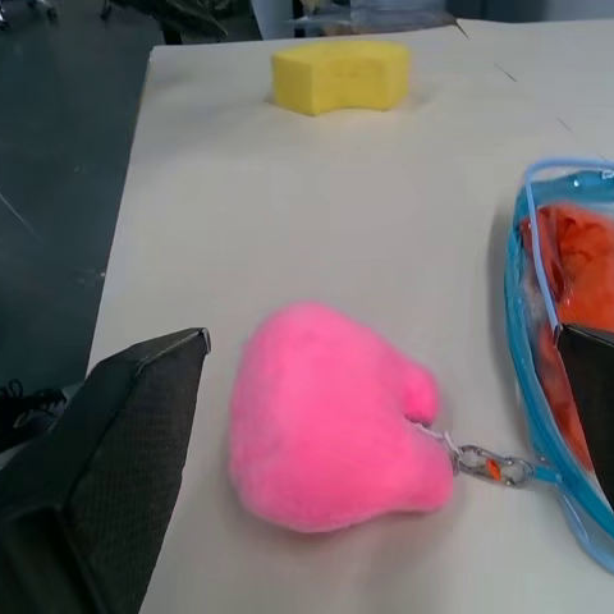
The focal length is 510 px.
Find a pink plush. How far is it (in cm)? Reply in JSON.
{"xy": [329, 450], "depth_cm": 16.7}
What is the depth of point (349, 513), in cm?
17.0
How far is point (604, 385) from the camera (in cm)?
8.4
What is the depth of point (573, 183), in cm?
31.4
